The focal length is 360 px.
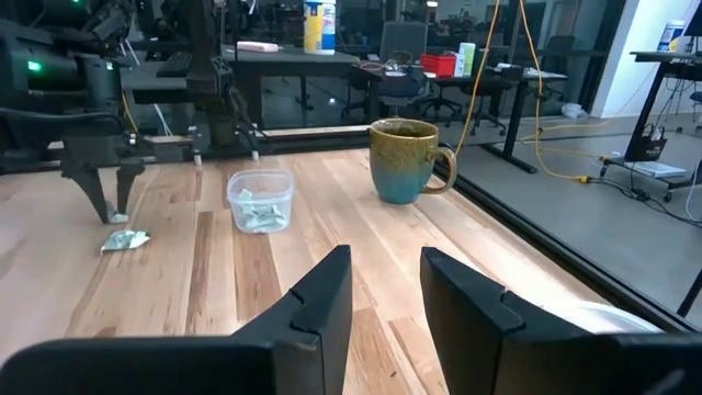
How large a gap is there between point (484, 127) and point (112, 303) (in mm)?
4072

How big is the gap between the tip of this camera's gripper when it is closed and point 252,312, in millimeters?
265

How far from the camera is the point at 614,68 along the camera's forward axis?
403.9 cm

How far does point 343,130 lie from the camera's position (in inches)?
35.26

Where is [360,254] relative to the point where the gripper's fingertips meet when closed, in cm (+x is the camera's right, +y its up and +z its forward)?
(-0.6, -4.7, 31.7)

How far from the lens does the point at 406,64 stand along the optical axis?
2701 millimetres

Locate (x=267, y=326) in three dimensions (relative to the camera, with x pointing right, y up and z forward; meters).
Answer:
(-0.015, -0.022, 0.061)

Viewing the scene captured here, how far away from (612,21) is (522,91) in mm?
2161

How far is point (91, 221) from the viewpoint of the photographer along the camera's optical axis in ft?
1.533

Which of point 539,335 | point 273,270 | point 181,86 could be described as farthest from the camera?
point 181,86

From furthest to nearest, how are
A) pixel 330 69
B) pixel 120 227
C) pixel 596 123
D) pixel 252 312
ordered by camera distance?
1. pixel 596 123
2. pixel 330 69
3. pixel 120 227
4. pixel 252 312

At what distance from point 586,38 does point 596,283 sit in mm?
4868

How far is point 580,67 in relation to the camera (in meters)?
4.308

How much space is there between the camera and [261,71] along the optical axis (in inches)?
44.32

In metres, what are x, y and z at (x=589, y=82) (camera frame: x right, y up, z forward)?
(2.866, 1.428, 4.345)

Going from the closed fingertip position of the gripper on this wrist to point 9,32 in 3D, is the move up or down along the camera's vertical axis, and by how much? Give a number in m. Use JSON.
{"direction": "up", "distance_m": 0.174}

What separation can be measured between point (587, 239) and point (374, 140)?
6.801ft

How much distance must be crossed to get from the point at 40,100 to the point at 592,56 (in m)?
5.157

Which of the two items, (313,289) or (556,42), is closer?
(313,289)

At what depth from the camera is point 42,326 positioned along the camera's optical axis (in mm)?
308

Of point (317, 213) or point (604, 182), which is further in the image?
point (604, 182)

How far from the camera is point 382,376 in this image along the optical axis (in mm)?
279

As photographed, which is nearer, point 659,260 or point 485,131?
point 659,260

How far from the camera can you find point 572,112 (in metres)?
4.415

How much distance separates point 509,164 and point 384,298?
123.42 inches

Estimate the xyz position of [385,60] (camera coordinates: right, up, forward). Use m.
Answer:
(0.233, 1.098, 2.831)

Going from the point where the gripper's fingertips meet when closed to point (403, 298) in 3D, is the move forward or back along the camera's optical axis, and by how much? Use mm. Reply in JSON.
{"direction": "forward", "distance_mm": 251}
